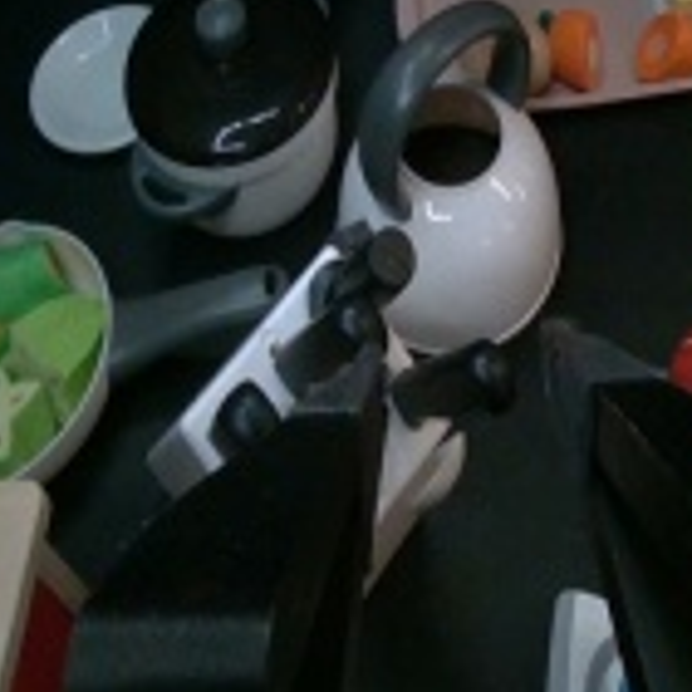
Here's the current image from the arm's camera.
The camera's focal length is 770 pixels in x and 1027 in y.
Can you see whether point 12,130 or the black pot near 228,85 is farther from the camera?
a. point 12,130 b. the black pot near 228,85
a.
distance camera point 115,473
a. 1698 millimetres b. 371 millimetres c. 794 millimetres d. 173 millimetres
b.
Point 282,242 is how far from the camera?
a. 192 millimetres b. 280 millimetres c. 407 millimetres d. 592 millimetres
c.
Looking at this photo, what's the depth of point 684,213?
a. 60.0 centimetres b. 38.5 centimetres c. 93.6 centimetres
b.
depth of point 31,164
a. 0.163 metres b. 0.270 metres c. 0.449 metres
c.
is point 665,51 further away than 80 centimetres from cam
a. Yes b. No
b.
